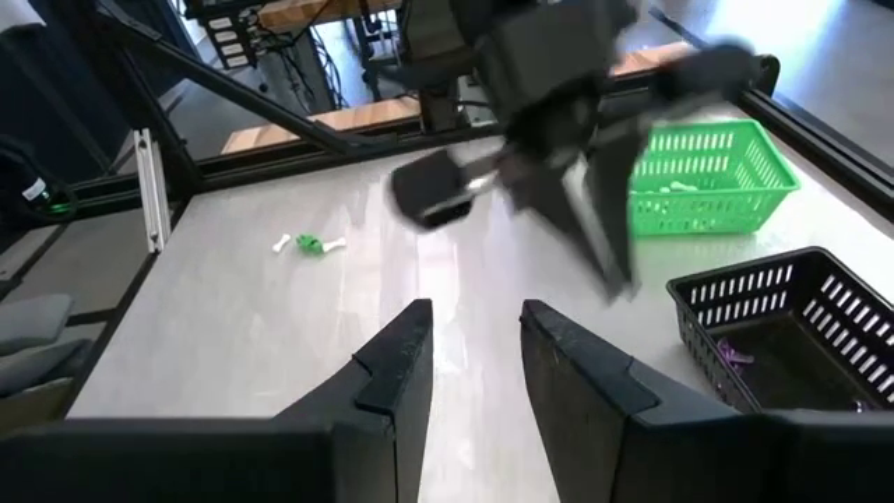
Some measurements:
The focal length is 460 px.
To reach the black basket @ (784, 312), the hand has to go right.
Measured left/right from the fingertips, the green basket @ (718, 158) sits ten inches to the right.
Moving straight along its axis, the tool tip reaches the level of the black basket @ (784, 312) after eight inches.
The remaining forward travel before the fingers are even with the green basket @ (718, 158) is fourteen inches.
